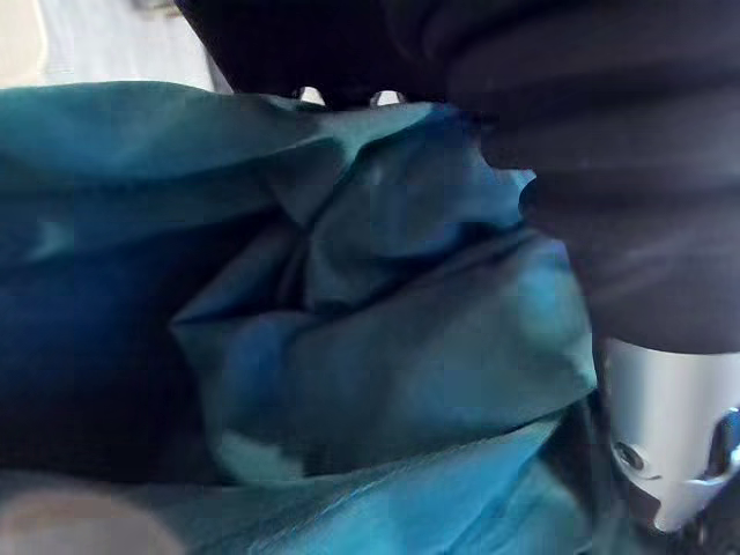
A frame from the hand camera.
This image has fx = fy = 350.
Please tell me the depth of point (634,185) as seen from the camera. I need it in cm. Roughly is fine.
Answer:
7 cm.
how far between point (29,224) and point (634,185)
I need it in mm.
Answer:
145 mm.
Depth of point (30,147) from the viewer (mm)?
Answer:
77 mm.
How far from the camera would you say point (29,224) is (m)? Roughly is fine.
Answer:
0.09 m.
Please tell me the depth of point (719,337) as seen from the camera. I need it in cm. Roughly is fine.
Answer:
6 cm.
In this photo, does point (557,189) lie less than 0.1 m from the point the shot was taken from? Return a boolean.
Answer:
True
